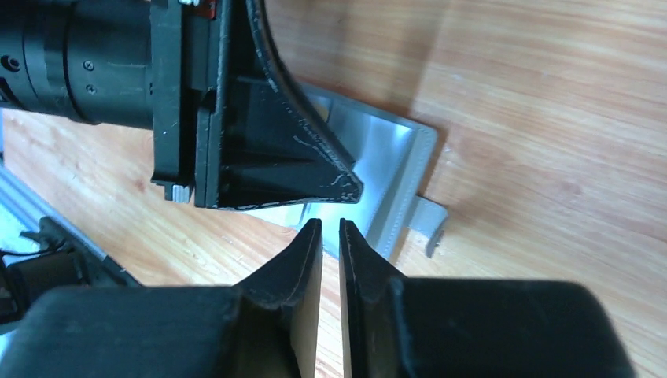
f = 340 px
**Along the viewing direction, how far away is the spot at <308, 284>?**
84 mm.

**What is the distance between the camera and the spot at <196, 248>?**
324 mm.

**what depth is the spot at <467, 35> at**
181 mm.

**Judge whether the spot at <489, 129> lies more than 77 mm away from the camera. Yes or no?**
Yes.

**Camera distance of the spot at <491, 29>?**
175 mm.

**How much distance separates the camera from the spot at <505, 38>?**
173 mm.

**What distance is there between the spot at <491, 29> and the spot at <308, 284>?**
166 mm.

